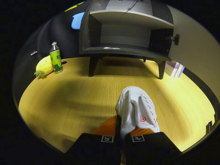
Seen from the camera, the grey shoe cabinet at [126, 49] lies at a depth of 23.7 cm.
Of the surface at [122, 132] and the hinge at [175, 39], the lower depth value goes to the surface at [122, 132].
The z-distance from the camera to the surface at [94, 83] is 27.1 cm.
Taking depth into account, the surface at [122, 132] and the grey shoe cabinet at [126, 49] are 26.7 cm apart.
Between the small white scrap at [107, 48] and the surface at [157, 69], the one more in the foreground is the small white scrap at [107, 48].
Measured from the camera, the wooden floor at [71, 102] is 19.4 cm away.
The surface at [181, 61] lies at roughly 15.4 cm from the camera.
